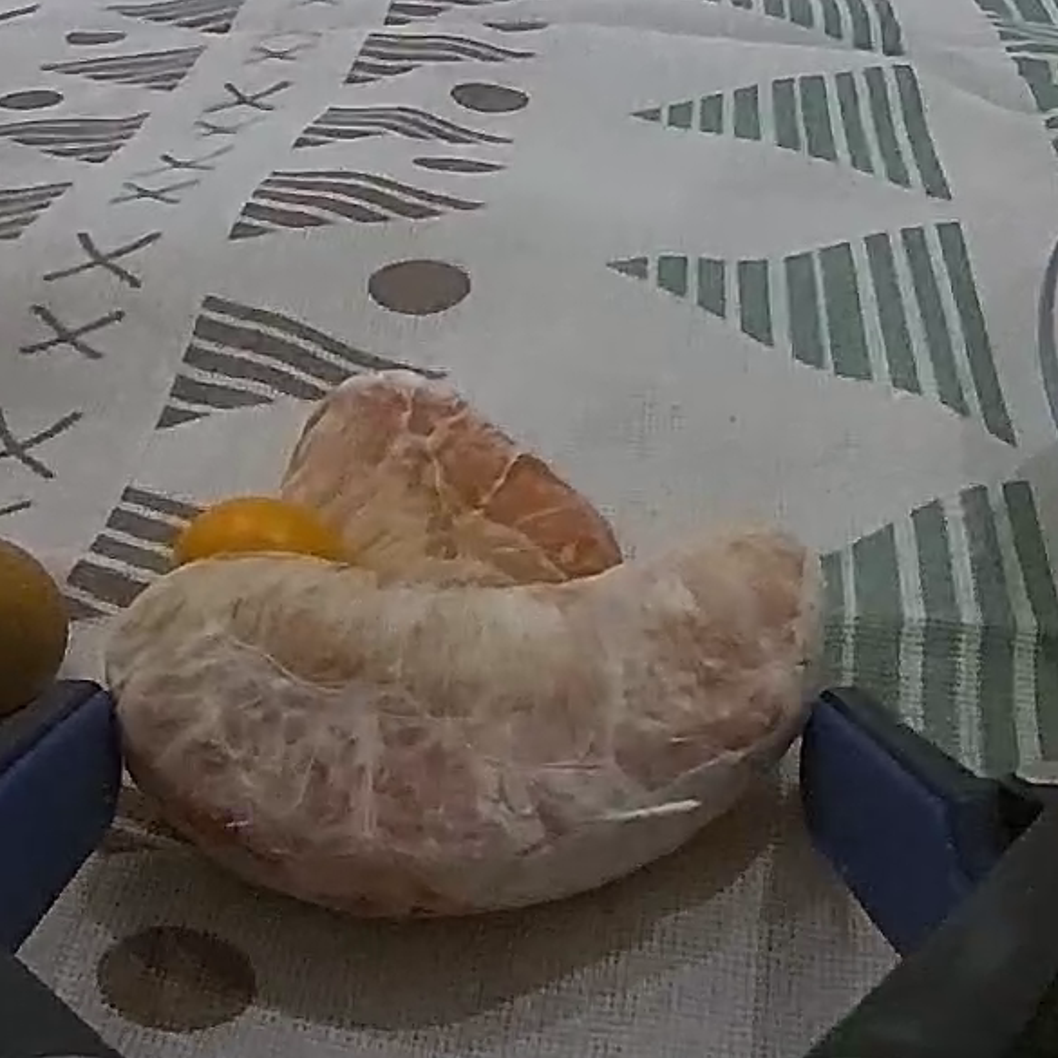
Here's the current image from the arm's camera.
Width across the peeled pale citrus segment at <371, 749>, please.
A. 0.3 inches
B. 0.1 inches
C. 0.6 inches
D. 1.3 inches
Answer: D.
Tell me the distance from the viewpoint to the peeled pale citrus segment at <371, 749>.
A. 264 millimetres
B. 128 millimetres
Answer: B.
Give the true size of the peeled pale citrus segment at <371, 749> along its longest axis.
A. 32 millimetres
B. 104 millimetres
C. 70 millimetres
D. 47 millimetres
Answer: C.
